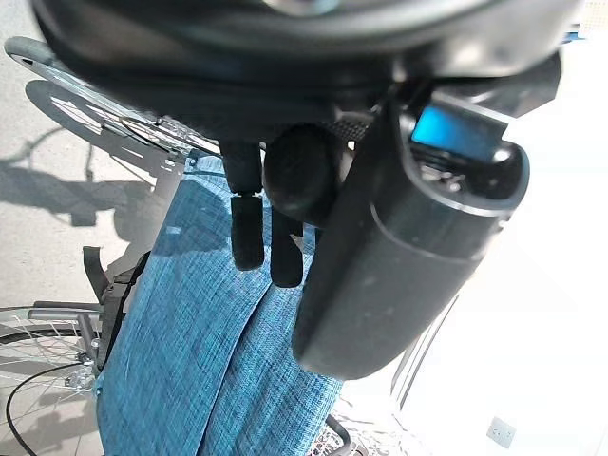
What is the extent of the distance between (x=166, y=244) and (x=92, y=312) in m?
0.359

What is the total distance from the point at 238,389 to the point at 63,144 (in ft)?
2.210

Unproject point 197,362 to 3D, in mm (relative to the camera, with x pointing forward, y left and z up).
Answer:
(289, 123, -125)

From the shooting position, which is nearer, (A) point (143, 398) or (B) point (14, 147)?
(A) point (143, 398)

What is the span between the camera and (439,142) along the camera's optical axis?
4.8 cm

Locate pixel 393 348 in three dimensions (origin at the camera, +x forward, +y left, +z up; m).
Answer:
(0.063, -0.016, -0.024)

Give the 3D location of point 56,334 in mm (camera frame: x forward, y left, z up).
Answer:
(679, 628, -232)

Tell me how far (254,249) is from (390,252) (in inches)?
3.63

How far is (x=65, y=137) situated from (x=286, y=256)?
28.74 inches

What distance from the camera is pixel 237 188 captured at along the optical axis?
126mm

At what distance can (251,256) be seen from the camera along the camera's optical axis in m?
0.128

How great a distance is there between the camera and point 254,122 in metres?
0.059

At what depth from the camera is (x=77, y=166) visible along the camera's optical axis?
24.87 inches

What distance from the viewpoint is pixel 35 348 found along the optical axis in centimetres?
66.6

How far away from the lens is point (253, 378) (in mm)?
243

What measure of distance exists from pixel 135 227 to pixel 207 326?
0.609 m

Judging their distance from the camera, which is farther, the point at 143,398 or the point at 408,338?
the point at 143,398

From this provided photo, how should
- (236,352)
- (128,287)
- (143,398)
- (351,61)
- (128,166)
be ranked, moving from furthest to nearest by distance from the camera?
(128,166) > (128,287) > (143,398) > (236,352) > (351,61)

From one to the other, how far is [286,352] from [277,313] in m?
0.034

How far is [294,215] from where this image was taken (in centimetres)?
6.6

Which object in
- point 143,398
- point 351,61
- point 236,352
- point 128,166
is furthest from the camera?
point 128,166

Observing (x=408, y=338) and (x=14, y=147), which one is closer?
(x=408, y=338)

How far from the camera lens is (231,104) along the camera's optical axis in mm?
53
